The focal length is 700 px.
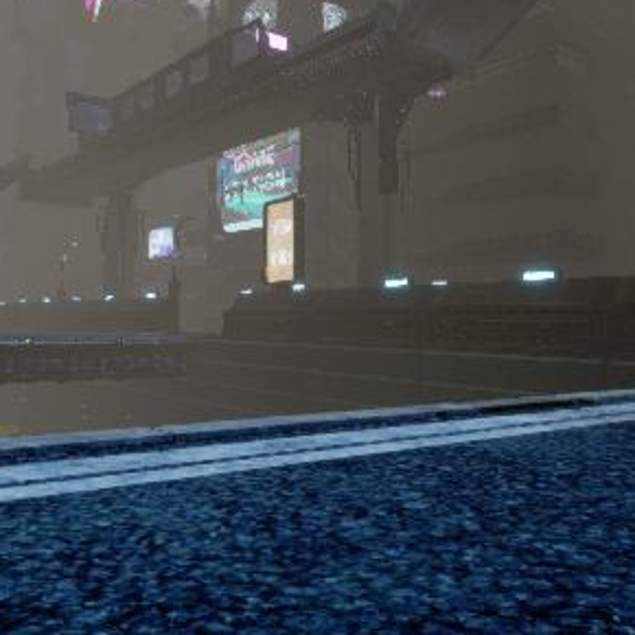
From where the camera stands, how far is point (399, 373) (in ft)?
78.5

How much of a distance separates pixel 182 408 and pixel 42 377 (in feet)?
24.3

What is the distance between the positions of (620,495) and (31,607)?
2039 millimetres

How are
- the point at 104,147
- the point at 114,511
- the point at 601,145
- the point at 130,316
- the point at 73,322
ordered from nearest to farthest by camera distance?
the point at 114,511 → the point at 601,145 → the point at 130,316 → the point at 104,147 → the point at 73,322

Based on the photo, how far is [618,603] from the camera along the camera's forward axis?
5.54ft

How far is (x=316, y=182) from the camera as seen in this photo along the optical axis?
45597mm

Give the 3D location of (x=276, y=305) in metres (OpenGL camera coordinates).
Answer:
(-1.82, 0.69, -29.88)

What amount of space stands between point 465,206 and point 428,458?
3302cm

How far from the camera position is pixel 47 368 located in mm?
29196

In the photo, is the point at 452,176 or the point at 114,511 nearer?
the point at 114,511

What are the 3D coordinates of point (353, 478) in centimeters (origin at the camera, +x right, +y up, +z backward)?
(12, -59, -285)

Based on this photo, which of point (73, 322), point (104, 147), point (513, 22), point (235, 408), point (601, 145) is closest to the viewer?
point (513, 22)

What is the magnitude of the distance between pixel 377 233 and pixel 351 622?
93.3 feet

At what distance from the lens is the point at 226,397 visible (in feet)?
104

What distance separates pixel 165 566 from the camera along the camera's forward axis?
1779 millimetres

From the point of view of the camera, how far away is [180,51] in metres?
67.3

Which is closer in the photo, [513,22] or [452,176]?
[513,22]

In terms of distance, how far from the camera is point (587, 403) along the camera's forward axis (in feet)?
20.2

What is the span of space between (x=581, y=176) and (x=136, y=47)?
57175 mm

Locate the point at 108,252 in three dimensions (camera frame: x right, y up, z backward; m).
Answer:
(-15.04, 4.77, -48.80)

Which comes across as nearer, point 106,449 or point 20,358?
point 106,449

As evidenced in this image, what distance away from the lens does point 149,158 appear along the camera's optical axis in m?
43.7

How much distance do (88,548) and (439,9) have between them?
26347 millimetres
